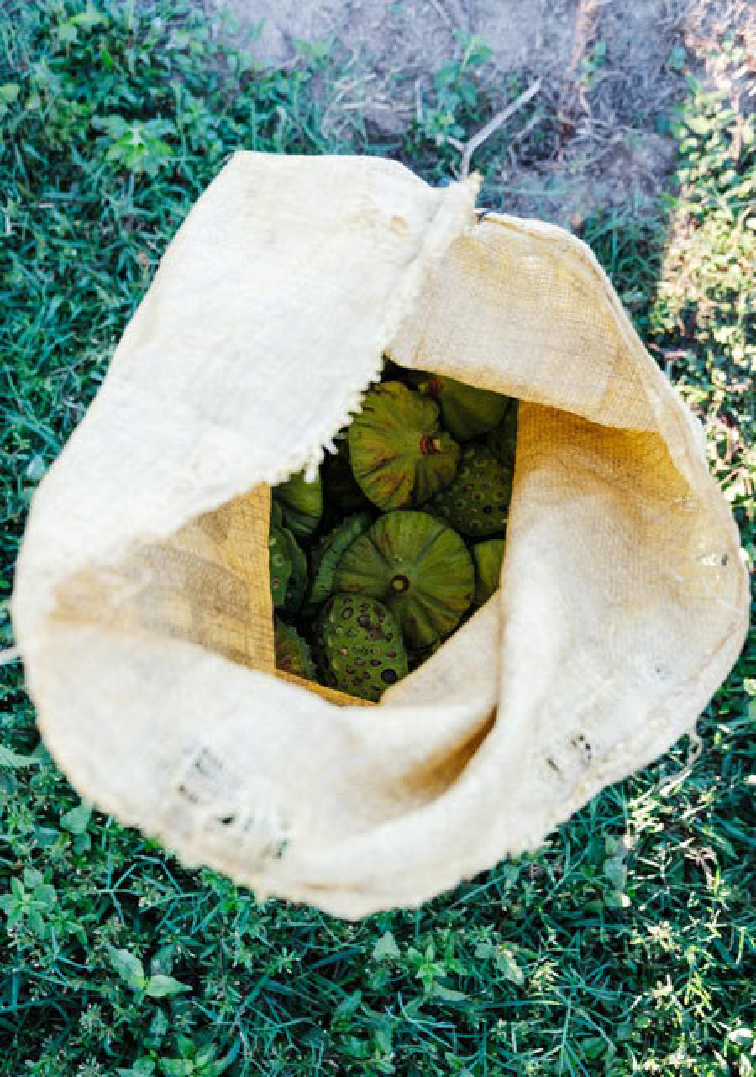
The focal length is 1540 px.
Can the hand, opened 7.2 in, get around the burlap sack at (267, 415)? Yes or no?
No
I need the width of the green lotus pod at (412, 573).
Approximately 3.7 in
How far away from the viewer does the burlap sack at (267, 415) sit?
Approximately 35.4 in
